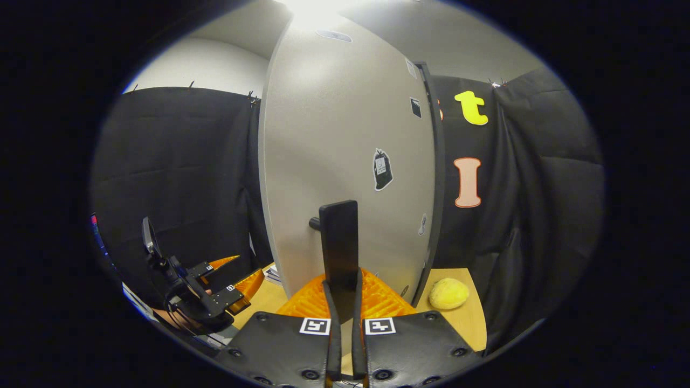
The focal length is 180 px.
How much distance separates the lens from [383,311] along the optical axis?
0.249 ft

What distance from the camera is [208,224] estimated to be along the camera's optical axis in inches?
31.73

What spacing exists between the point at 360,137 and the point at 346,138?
0.058ft

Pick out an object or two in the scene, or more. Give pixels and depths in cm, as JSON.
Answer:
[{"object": "cabinet door", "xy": [345, 156], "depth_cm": 13.6}]

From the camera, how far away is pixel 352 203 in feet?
0.382

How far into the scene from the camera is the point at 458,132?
0.677 m

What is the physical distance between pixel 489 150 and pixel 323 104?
89.2cm

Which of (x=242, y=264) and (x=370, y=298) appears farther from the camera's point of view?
(x=242, y=264)

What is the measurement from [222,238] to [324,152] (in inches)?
44.36

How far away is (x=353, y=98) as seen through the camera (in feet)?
0.448

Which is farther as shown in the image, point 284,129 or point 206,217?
point 206,217

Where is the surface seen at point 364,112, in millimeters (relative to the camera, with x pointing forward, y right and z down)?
(146, 18, -93)

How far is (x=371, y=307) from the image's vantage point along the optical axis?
0.264 ft

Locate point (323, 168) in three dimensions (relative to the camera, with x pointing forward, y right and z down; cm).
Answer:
(12.2, -1.7, -2.4)

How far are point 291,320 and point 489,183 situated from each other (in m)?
0.940

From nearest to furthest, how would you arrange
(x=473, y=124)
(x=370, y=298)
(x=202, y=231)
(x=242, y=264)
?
(x=370, y=298) → (x=473, y=124) → (x=202, y=231) → (x=242, y=264)

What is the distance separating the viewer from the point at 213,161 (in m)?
0.796

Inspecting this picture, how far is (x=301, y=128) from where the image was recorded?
0.107 m
